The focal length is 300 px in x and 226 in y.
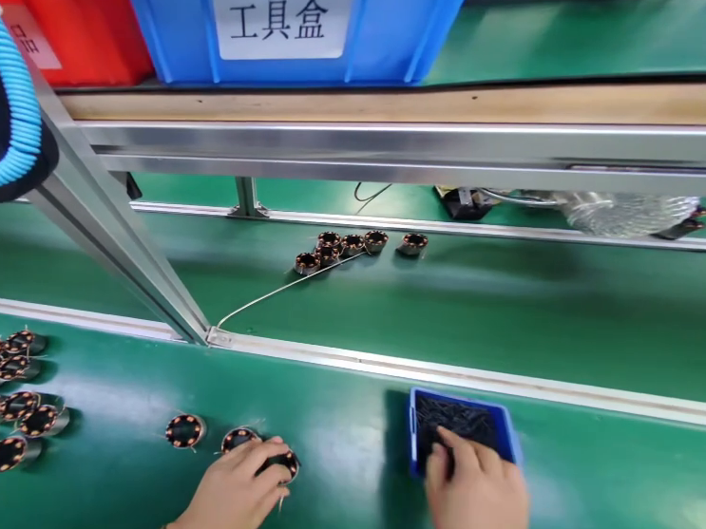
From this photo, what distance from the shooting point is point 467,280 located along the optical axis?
757 millimetres

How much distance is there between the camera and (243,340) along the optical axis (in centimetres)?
52.5

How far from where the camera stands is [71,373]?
1.359 ft

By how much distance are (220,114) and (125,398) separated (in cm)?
57.1

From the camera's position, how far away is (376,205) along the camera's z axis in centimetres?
88.2

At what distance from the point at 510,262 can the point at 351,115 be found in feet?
2.413

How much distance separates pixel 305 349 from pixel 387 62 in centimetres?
52.7

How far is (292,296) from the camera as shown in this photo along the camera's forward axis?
0.616m

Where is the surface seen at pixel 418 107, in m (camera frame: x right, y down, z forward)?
(0.026, -0.092, 0.148)

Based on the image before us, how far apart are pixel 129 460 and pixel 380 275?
0.622 m

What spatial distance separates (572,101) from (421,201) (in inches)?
29.65

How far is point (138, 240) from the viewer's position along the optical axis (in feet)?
0.687

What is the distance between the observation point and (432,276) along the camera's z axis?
0.745 meters

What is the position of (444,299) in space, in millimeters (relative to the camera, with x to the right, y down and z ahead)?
(170, 94, 723)

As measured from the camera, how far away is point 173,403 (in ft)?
1.408

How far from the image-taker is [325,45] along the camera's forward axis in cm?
11.9

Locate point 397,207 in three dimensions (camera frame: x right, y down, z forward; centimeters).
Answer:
(10.7, -20.2, 88.8)
